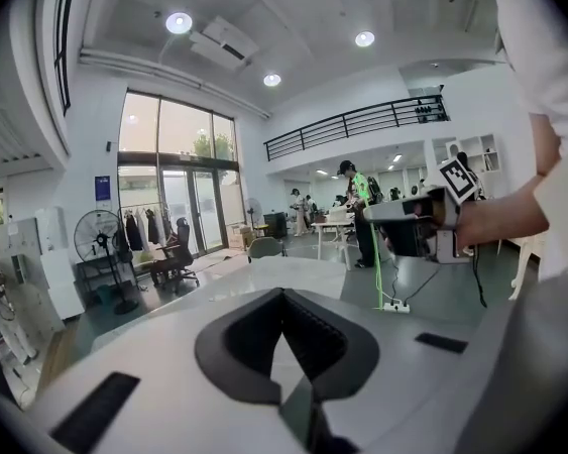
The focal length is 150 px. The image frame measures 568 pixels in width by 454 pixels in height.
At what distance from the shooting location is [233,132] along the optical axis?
4551 mm

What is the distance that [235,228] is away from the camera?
403.5 centimetres

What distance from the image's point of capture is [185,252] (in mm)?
2307

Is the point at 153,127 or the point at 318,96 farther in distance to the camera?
the point at 318,96

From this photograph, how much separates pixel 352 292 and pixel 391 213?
193.3cm

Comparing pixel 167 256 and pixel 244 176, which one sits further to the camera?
pixel 244 176

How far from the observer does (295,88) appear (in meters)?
4.152

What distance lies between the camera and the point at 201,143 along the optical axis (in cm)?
365.3

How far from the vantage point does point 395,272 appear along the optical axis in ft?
5.962

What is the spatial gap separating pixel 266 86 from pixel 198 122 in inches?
106.94

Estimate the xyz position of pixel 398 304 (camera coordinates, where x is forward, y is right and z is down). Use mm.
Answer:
(1235, 1118, 777)

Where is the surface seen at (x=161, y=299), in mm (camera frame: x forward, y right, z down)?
(1818, -1813, 1122)

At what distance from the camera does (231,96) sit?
3.572 m

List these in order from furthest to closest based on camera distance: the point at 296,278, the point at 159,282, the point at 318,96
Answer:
the point at 318,96, the point at 159,282, the point at 296,278

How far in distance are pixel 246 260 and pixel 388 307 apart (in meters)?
2.696

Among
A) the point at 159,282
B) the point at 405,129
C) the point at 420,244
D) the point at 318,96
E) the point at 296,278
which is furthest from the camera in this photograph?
the point at 318,96

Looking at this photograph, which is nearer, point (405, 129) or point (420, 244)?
point (420, 244)

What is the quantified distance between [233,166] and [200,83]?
2680 millimetres

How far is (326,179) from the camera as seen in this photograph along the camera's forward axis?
247.03 inches

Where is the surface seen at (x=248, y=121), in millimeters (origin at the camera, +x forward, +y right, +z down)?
(4700, -1271, -3814)

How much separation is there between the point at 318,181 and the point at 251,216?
138.98 inches

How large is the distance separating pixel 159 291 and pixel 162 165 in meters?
2.728

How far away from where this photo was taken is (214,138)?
13.137 feet
